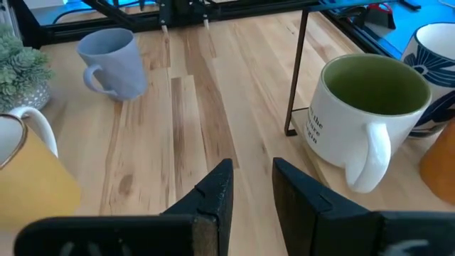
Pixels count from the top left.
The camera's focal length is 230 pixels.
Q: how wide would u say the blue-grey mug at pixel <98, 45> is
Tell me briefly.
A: Maybe 3.5 in.
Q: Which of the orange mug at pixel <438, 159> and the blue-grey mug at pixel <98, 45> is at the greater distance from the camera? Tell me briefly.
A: Farther: the blue-grey mug
